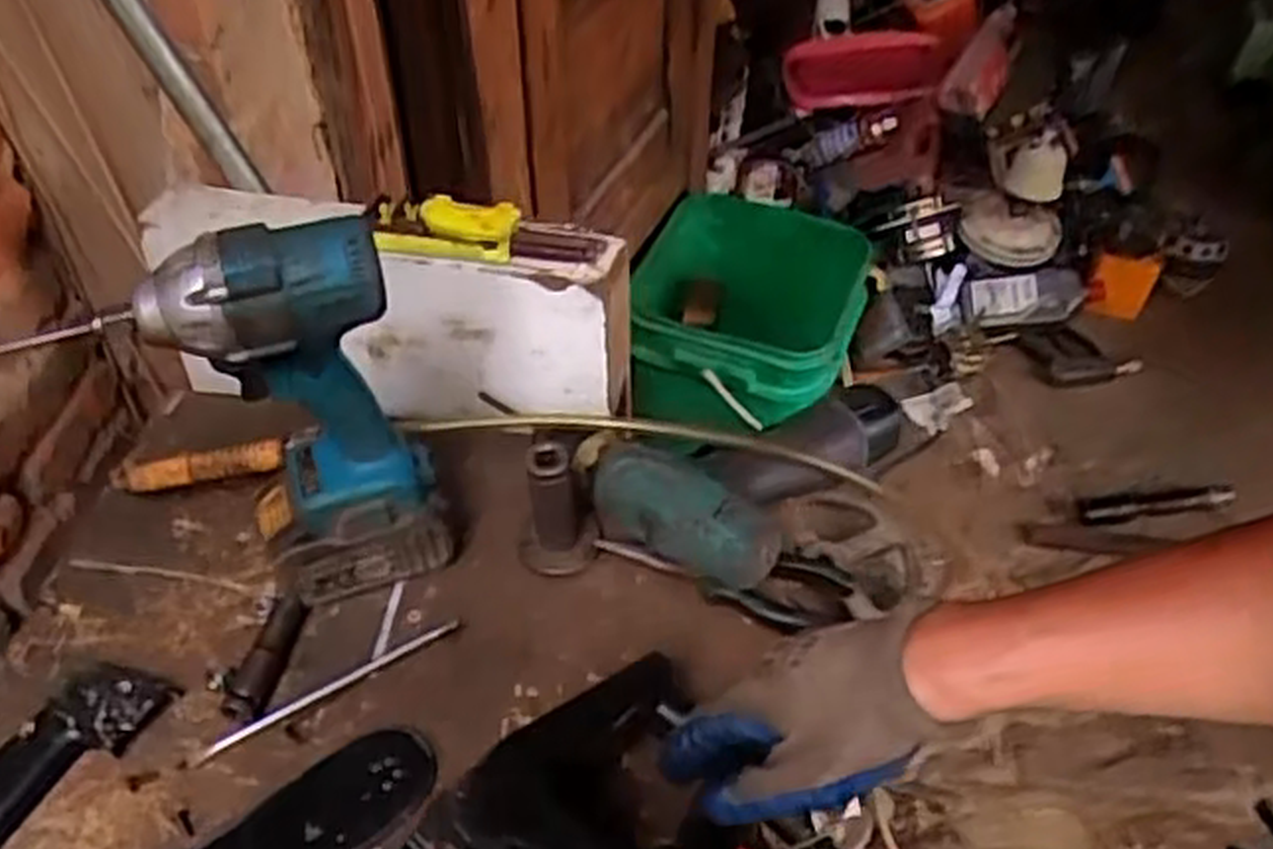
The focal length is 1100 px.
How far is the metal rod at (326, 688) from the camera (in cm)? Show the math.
Edge pixels: (186, 764), (460, 621)
Real span ≈ 18.3 cm
Apparent span = √((460 − 186)² + (764 − 621)²) = 309 px
Distance from the camera = focal length × real span / apparent span = 1100 × 18.3 / 309 = 65.1 cm
